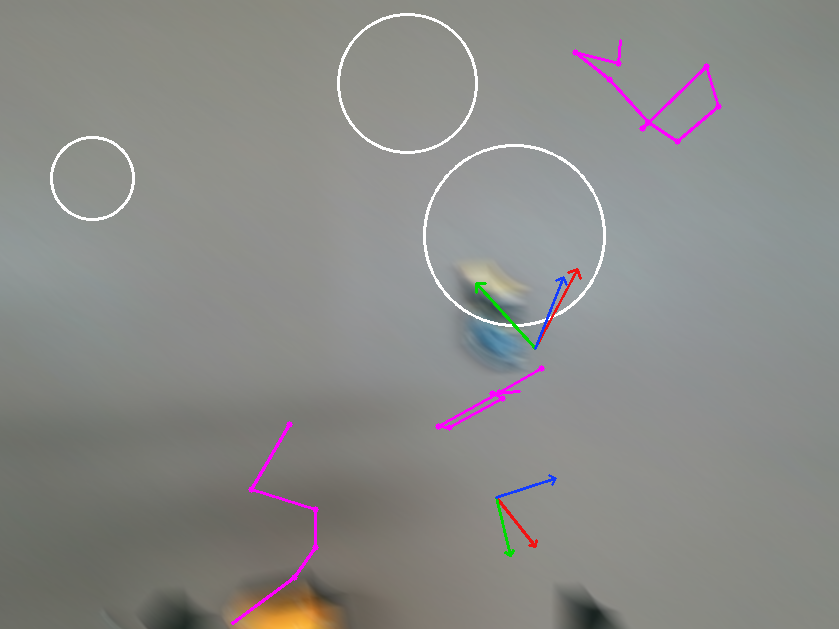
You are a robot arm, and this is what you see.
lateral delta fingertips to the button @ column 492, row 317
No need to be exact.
7 cm to the right
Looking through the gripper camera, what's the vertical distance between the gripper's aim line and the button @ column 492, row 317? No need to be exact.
8 cm up
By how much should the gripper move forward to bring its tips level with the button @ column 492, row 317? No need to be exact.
39 cm
